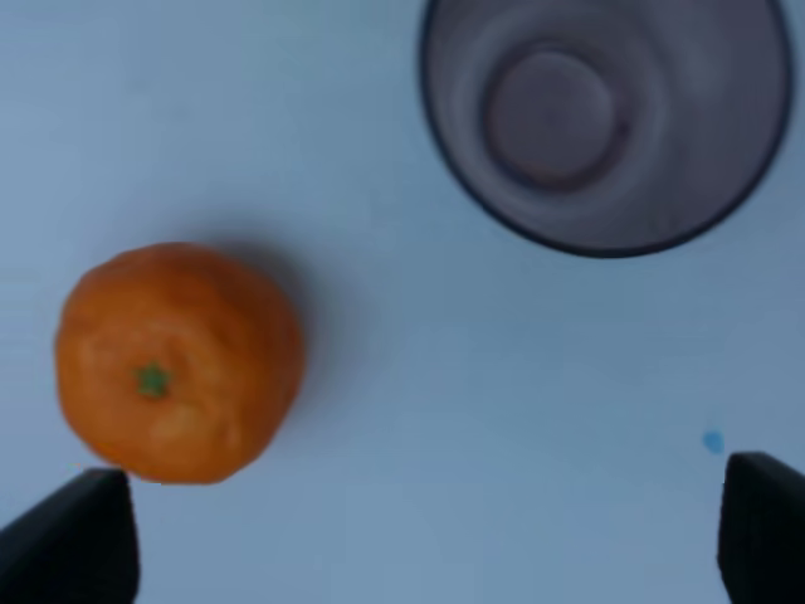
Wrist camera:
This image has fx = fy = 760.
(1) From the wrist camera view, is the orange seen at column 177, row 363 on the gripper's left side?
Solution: yes
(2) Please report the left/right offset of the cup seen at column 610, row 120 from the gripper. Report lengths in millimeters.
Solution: right 62 millimeters
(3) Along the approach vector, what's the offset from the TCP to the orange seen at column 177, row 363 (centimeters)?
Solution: 8.9 centimeters
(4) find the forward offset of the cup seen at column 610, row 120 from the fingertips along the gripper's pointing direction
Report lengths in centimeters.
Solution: 14.4 centimeters
